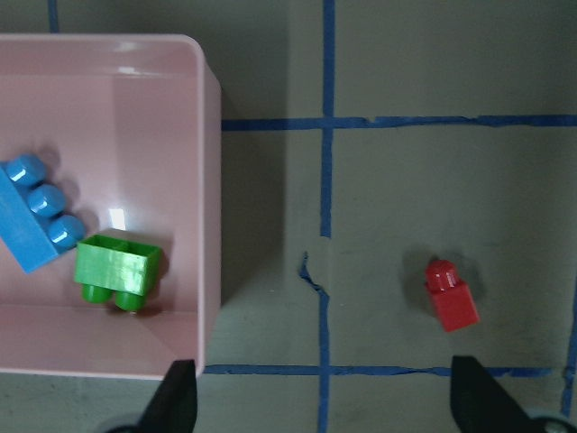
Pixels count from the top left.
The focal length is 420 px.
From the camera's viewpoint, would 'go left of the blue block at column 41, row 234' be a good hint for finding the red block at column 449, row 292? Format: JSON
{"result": "no"}
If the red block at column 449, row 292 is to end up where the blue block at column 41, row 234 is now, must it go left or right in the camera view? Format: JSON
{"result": "left"}
